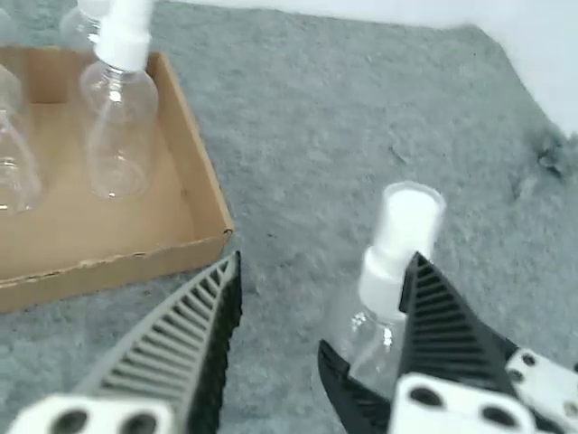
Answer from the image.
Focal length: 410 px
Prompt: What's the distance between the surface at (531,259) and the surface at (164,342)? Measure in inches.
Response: approximately 18.3 inches

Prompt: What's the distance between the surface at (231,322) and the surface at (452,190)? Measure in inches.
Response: approximately 16.3 inches

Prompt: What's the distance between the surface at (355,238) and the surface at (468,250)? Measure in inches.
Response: approximately 5.2 inches

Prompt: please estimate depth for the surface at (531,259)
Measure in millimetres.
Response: approximately 450 millimetres

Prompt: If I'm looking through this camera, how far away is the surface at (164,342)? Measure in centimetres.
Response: approximately 9.3 centimetres

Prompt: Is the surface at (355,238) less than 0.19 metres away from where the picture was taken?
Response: no

